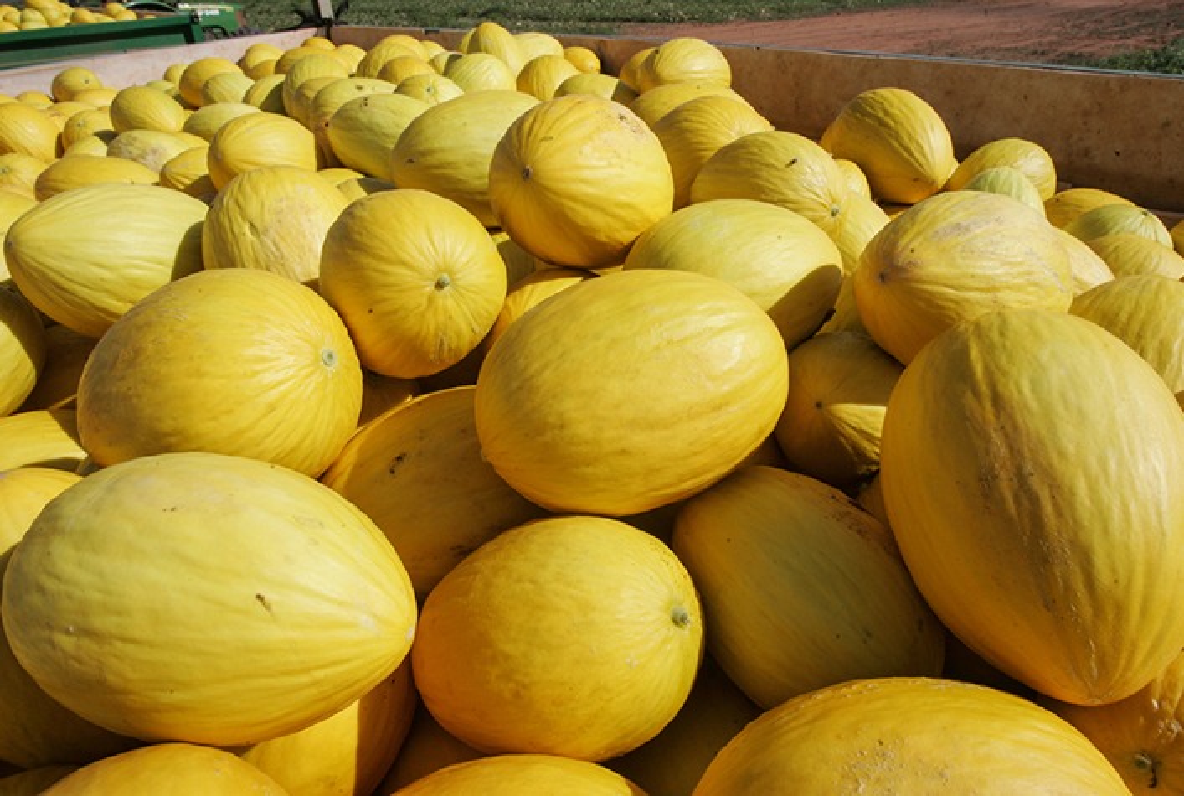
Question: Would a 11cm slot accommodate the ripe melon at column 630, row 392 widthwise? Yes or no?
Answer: no

